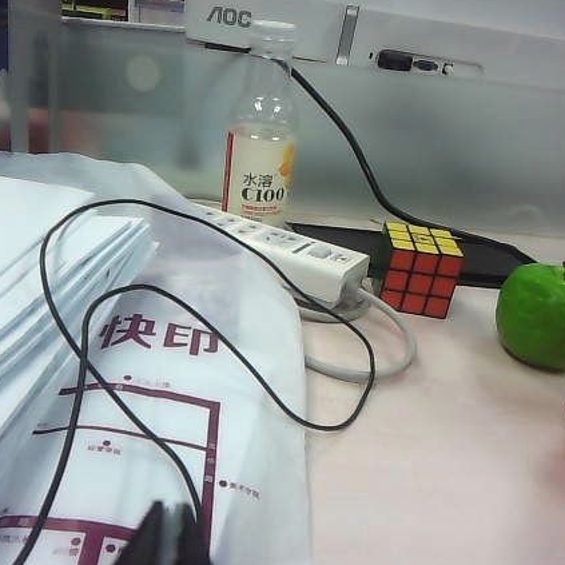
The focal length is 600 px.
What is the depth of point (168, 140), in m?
0.65
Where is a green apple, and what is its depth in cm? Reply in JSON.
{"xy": [554, 315], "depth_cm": 42.6}
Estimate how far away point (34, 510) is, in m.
0.26
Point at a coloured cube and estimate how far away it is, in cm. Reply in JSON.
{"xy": [420, 269], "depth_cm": 48.9}
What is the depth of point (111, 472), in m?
0.28
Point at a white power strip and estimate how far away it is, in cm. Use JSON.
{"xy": [293, 251], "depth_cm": 48.7}
